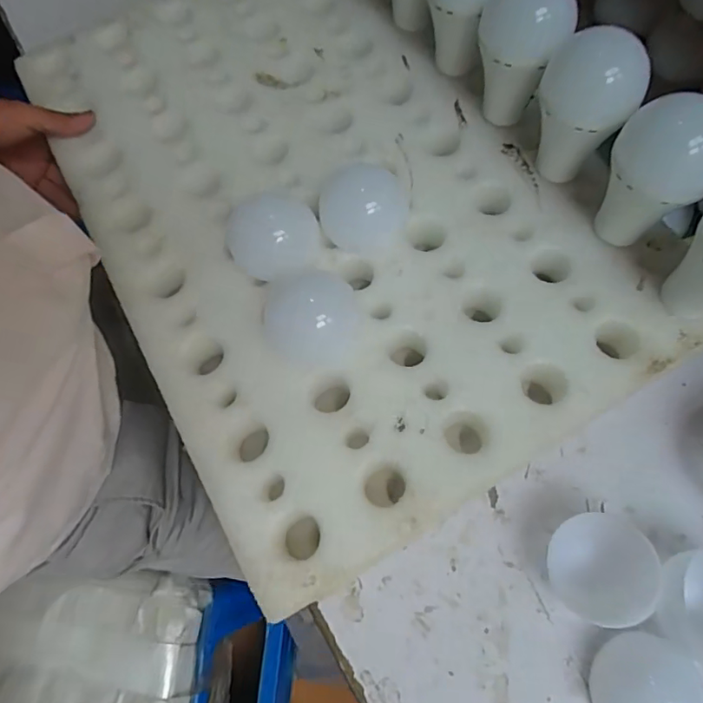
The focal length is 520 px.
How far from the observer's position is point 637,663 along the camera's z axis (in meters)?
0.318

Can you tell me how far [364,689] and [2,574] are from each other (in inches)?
9.32

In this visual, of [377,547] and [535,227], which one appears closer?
[377,547]

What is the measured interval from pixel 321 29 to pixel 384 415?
0.382 meters

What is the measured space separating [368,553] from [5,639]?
1.589 ft

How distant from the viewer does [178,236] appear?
0.401 metres

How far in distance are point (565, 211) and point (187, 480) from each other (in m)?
0.398

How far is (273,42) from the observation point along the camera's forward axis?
18.86 inches

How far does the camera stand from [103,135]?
1.475 feet

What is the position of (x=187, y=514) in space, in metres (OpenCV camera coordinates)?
(-0.151, 0.151, 0.484)

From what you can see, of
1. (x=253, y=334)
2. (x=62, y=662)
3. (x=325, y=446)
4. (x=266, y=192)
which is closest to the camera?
(x=325, y=446)

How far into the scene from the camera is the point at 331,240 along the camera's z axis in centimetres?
38.7

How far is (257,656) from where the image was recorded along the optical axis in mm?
1049

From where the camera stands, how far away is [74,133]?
0.447 metres

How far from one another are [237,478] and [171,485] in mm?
173

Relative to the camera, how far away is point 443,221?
0.391m

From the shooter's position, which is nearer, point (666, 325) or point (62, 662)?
point (666, 325)

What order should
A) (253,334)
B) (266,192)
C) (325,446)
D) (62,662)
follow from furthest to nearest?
(62,662) > (266,192) > (253,334) > (325,446)

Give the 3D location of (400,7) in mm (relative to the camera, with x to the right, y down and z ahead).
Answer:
(44, -303, 459)

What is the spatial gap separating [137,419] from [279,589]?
21.4cm

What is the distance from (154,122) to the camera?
45.1cm

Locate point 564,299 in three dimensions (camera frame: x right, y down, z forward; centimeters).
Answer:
(15.1, -3.6, 36.2)

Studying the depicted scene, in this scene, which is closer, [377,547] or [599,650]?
[377,547]
